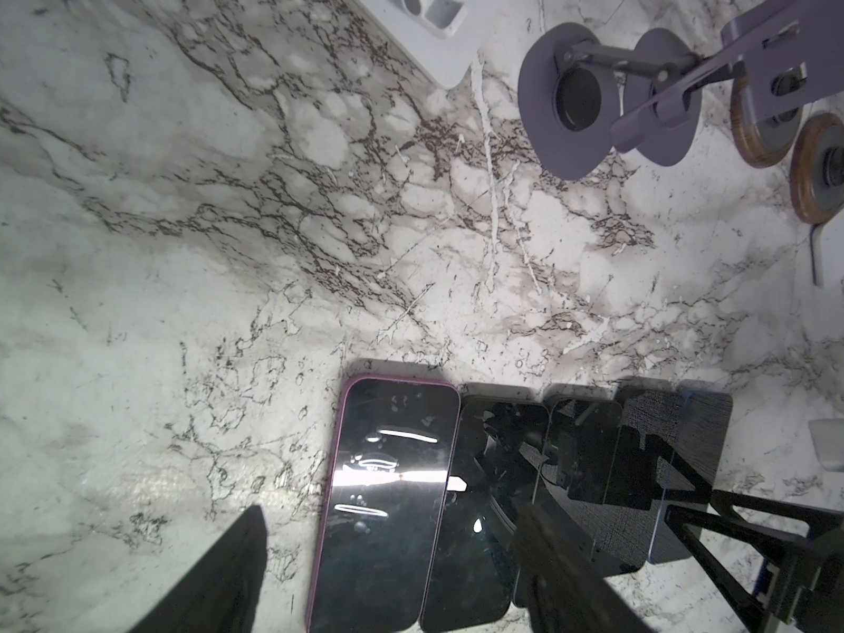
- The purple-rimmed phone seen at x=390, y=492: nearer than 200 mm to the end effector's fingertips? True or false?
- true
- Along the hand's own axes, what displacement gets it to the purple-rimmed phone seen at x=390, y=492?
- 2 mm right / 80 mm down / 77 mm forward
